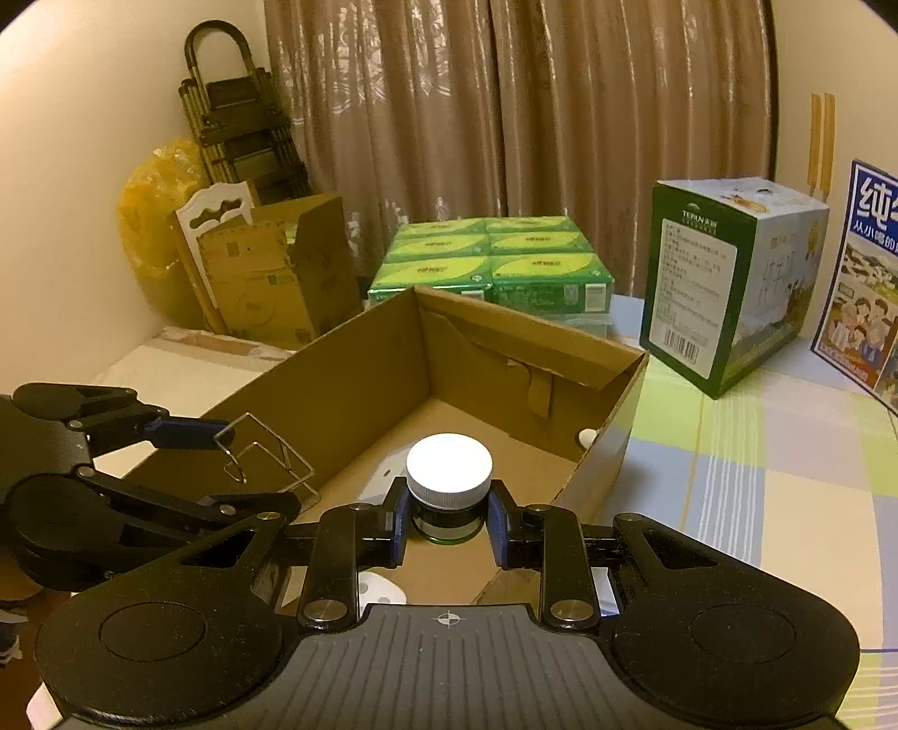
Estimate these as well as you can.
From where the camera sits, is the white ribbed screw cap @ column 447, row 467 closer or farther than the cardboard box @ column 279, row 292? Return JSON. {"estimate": "closer"}
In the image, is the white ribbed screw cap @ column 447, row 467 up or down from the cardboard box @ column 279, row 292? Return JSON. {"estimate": "down"}
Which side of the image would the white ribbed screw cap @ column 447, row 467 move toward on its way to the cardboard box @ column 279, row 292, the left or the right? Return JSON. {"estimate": "left"}
